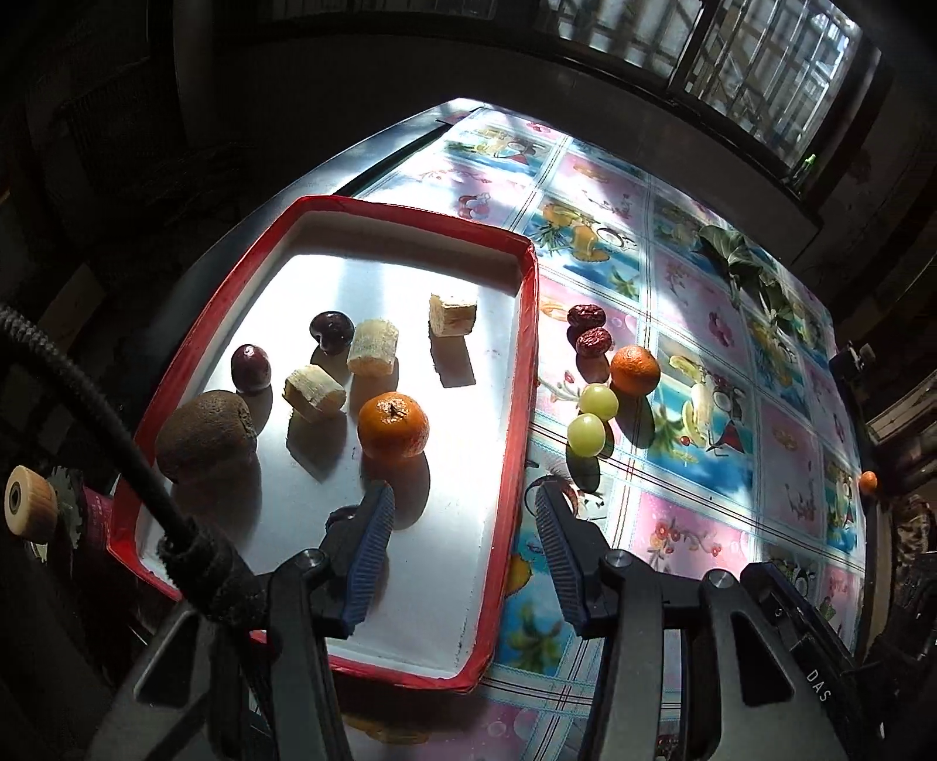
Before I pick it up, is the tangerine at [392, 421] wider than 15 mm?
yes
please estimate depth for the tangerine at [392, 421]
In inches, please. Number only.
6.6
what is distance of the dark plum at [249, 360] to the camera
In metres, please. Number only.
0.177
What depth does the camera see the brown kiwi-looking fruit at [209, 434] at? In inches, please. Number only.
5.5
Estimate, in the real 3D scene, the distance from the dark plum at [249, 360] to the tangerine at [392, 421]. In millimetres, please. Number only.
93
